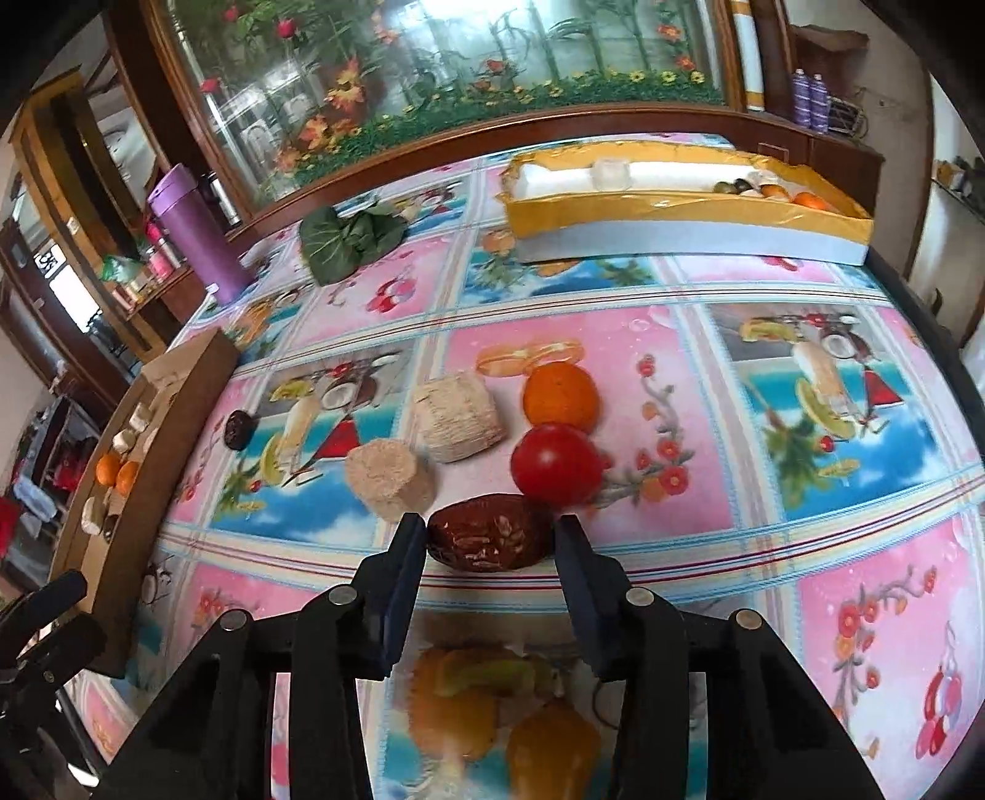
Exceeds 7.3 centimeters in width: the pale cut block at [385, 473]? No
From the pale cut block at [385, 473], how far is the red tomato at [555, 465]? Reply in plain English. Straight-line distance, the pale cut block at [385, 473] to the red tomato at [555, 465]: 6.6 centimeters.
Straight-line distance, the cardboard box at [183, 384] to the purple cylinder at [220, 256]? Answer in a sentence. A straight line from the cardboard box at [183, 384] to the purple cylinder at [220, 256] would be 28.6 centimeters long.
